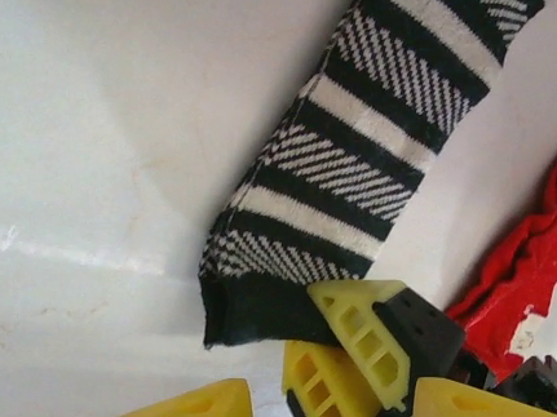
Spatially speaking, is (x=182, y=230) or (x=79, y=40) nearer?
(x=79, y=40)

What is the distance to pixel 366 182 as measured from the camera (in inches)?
8.11

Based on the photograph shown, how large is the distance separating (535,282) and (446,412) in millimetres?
274

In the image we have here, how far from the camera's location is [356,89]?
0.604ft

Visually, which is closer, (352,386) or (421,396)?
(421,396)

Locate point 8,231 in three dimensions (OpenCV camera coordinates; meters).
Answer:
(-0.084, 0.007, 0.166)

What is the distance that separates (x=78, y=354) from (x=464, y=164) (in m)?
0.19

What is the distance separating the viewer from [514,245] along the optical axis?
10.81 inches

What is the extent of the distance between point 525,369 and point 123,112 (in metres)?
0.17

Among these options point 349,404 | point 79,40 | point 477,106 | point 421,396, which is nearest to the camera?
point 421,396

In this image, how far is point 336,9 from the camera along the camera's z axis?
0.599 feet

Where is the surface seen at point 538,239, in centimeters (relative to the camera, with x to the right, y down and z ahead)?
(14.6, 1.7, 27.3)

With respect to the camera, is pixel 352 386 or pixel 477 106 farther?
pixel 477 106

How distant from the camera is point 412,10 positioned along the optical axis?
17.8cm

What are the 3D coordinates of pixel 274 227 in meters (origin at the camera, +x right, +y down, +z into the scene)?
(-0.001, 0.007, 0.195)

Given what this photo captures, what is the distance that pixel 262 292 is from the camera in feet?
0.66

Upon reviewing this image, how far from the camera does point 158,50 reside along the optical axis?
16.2 centimetres

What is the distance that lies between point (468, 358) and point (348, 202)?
0.08 meters

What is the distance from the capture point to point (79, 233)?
0.579ft

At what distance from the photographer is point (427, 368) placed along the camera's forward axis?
0.17 metres

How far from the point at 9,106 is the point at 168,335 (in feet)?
0.35

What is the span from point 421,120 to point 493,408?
149 mm

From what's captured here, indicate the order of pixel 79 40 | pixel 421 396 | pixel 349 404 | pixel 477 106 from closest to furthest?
pixel 421 396
pixel 79 40
pixel 349 404
pixel 477 106
